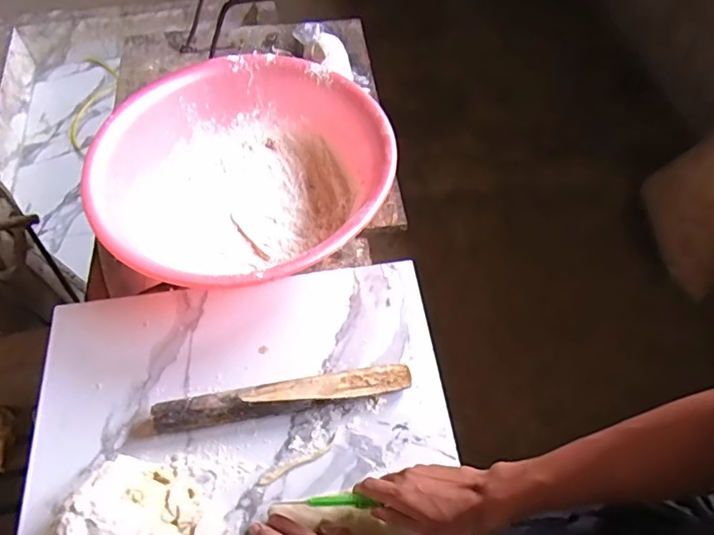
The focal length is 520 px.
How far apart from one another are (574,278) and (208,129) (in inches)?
50.63

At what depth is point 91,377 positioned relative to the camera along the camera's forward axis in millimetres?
648

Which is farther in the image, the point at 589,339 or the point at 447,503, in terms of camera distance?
the point at 589,339

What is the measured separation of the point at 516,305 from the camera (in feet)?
5.403

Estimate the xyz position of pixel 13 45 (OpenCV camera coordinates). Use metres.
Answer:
(-1.360, -0.880, 2.059)

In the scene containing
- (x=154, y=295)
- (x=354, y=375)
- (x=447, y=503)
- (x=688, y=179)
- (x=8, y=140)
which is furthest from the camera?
(x=8, y=140)

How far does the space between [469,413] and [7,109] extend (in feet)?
6.171

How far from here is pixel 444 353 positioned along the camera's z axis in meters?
1.534

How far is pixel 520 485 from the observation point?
470 millimetres

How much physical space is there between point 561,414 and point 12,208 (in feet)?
4.516

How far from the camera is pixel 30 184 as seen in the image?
6.003 ft

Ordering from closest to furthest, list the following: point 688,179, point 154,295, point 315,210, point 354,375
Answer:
point 354,375 → point 154,295 → point 315,210 → point 688,179

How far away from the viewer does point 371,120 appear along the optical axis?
765 mm

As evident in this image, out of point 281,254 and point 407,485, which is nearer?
point 407,485

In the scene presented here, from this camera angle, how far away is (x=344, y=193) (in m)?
0.797

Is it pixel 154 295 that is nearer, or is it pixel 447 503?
pixel 447 503

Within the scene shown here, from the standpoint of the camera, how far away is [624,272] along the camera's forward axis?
65.62 inches

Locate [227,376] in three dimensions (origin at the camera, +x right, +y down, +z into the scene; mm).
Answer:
(-162, 137, 651)

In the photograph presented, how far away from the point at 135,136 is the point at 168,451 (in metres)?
0.445

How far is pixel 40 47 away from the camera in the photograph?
212.2 centimetres

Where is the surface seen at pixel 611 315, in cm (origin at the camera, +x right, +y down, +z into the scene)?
(76.8, 14.4, 156.8)

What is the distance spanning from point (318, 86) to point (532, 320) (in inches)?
42.79

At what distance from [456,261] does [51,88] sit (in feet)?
5.821
